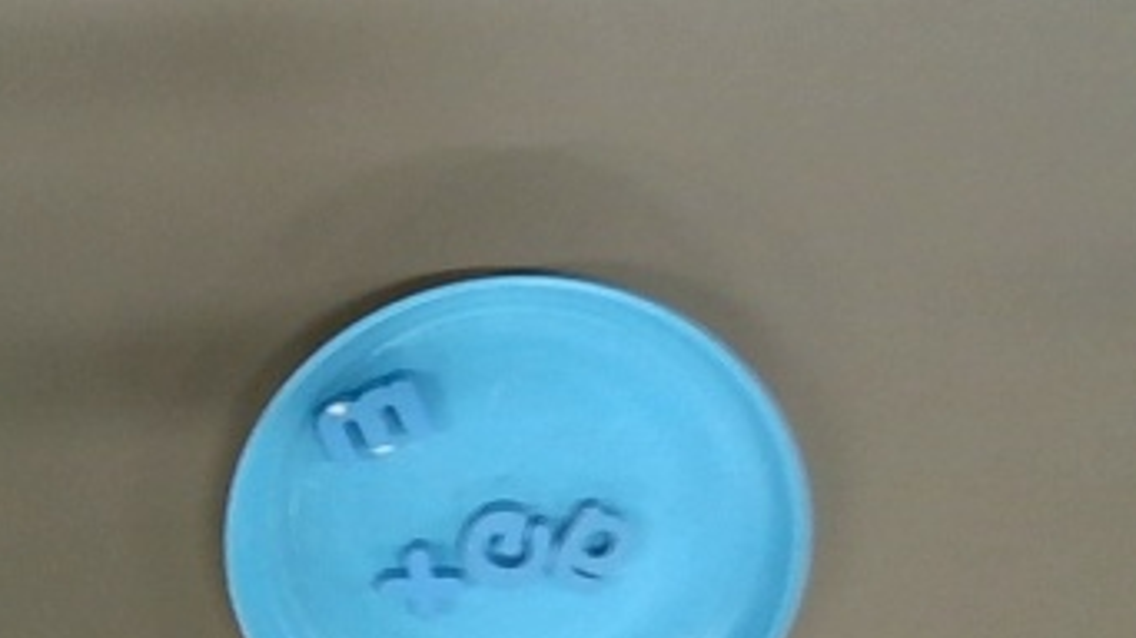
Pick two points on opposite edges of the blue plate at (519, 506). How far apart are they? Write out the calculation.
Real span ≈ 19.7 cm
Opposite edges: (227, 534), (808, 534)
Apparent span = 808 - 227 = 581 px
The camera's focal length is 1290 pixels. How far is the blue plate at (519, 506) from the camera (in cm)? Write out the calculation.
Depth = focal length × real span / apparent span = 1290 × 19.7 / 581 = 43.7 cm
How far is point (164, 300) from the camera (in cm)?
43.0
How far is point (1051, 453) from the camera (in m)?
0.460
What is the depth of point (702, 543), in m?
0.457
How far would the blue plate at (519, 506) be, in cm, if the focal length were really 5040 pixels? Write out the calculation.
Depth = focal length × real span / apparent span = 5040 × 19.7 / 581 = 170.9 cm
